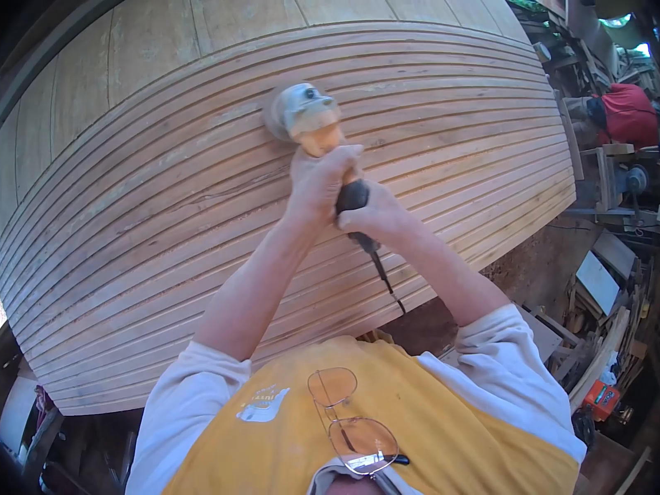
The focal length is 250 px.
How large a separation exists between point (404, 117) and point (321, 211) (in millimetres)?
282

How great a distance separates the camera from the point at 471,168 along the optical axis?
475 mm

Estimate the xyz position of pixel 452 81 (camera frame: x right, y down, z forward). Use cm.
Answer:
(27.3, -37.5, 43.2)

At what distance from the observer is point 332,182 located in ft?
0.984

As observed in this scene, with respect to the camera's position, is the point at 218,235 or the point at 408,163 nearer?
the point at 218,235

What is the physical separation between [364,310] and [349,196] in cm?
23.2

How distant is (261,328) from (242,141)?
0.958 ft

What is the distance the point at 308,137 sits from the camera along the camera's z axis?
1.023 feet

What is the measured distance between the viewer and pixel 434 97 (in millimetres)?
431

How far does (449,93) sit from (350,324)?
53.3 cm

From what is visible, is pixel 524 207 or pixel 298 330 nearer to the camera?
pixel 298 330

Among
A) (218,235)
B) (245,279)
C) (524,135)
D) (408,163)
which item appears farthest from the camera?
(524,135)

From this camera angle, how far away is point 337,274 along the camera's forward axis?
45.7 cm

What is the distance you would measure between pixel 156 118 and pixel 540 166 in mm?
945

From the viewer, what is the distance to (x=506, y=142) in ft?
1.587

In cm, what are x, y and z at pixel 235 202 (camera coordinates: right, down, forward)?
(-15.6, -7.4, 39.3)

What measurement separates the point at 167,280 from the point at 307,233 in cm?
28.6

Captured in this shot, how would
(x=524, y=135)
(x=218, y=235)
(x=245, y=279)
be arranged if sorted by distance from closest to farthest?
(x=245, y=279), (x=218, y=235), (x=524, y=135)

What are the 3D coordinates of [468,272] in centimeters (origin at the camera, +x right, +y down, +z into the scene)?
(18.1, 3.3, 29.6)

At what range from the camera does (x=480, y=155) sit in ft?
1.553

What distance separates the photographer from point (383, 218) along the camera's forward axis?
0.312 metres

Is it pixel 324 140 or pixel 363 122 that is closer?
pixel 324 140

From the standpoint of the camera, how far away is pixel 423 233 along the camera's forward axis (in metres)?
0.314
